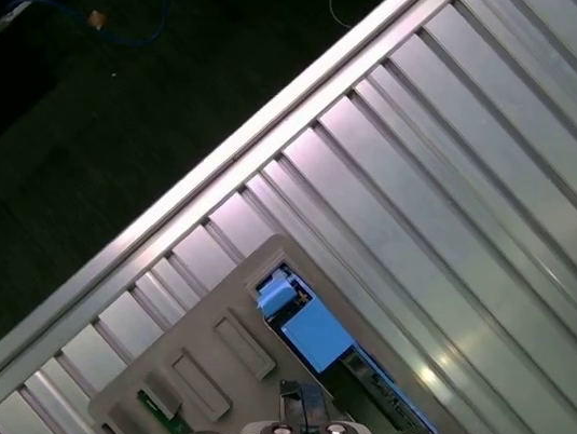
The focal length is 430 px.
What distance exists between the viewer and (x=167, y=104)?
3.704 feet

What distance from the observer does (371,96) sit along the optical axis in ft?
1.160

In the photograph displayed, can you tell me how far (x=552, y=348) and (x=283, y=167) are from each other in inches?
10.44

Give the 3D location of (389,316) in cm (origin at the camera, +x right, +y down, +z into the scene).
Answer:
(8.2, 8.1, 34.8)

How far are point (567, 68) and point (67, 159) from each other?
1115mm

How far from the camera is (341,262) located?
347mm

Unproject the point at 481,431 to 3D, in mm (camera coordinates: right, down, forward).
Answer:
(156, 174, 347)

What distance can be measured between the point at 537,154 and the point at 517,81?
0.063 meters

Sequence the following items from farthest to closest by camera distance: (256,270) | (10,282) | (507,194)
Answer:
(10,282) > (507,194) > (256,270)

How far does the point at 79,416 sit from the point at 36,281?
92.2cm

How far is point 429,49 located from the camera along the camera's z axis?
357 millimetres

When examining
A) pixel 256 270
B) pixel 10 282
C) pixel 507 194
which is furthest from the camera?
pixel 10 282

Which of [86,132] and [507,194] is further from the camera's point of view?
[86,132]

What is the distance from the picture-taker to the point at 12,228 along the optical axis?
1100 millimetres

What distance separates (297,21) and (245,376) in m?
1.053

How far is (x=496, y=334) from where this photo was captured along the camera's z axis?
350 millimetres

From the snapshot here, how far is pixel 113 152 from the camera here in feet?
3.669

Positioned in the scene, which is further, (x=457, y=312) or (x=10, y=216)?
(x=10, y=216)

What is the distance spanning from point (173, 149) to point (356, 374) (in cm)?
102.3

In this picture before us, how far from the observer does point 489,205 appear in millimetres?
354

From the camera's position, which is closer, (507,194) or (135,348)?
(135,348)

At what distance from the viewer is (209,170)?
34.2 cm

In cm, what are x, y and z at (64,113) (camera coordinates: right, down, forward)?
(-60.1, -27.6, 111.5)
